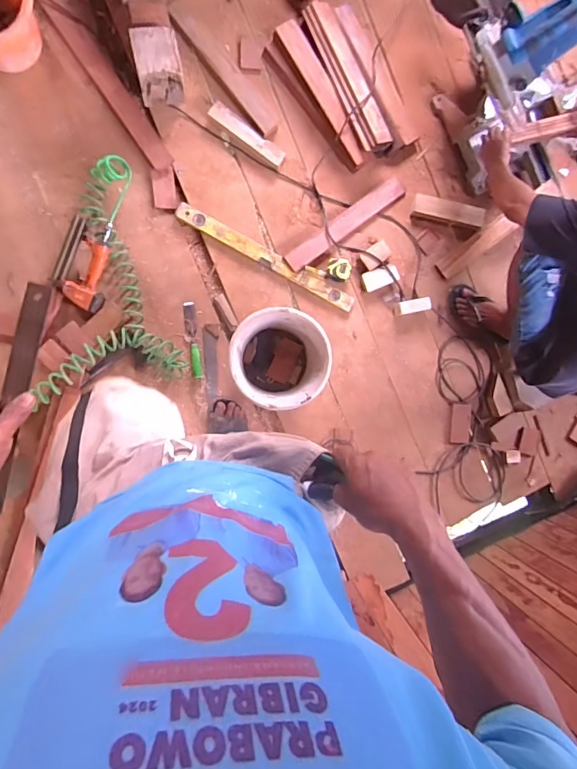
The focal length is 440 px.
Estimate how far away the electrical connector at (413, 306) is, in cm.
143.8
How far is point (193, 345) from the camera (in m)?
1.395
